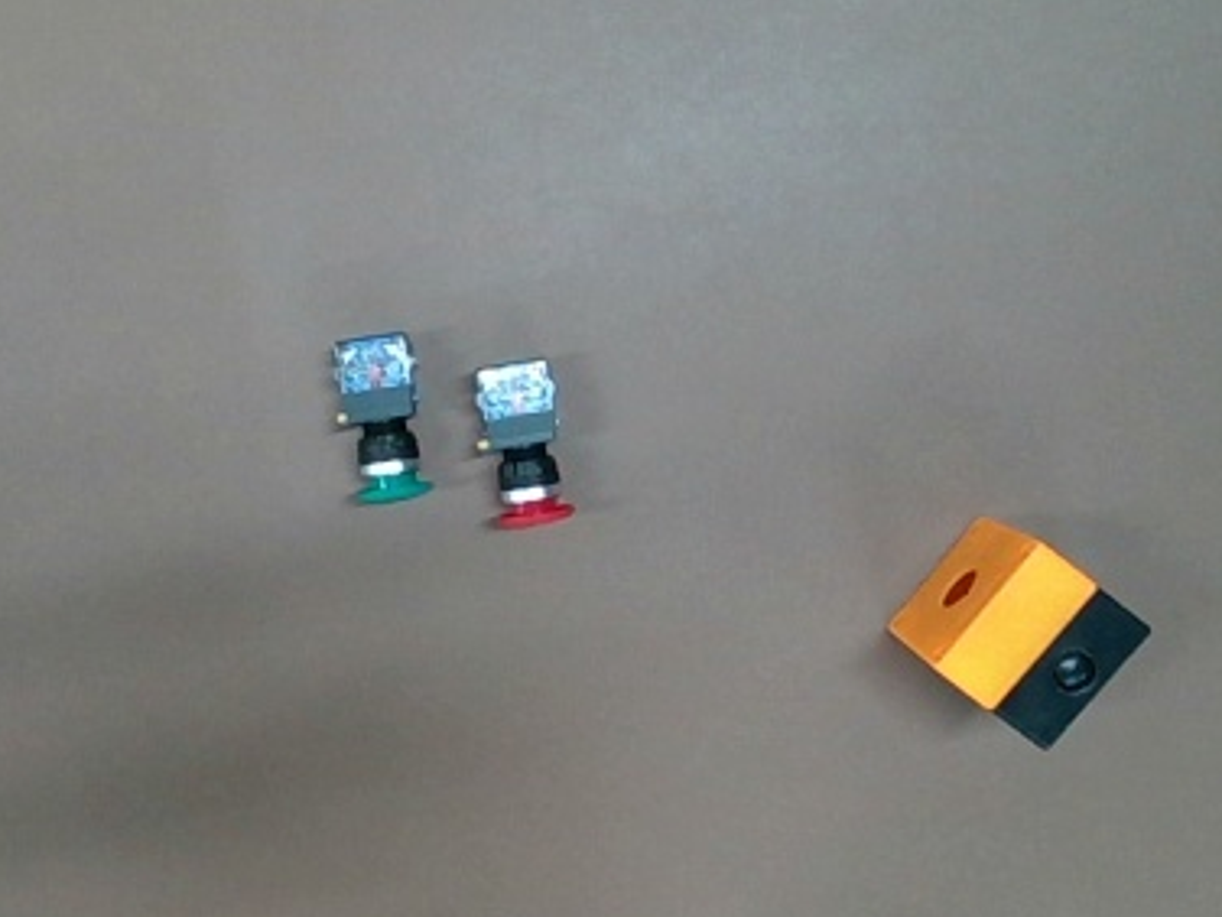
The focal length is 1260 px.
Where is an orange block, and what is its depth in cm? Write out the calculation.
Location: (992, 606)
Endpoints: (941, 671), (1044, 545)
Size in pixels = √((1044 - 941)² + (671 - 545)²) = 163 px
Real size ≈ 6.9 cm
Depth = focal length × real size / size in pixels = 1260 × 6.9 / 163 = 53.3 cm
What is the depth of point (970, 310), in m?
0.596
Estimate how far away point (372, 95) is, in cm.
59.1
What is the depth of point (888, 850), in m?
0.643
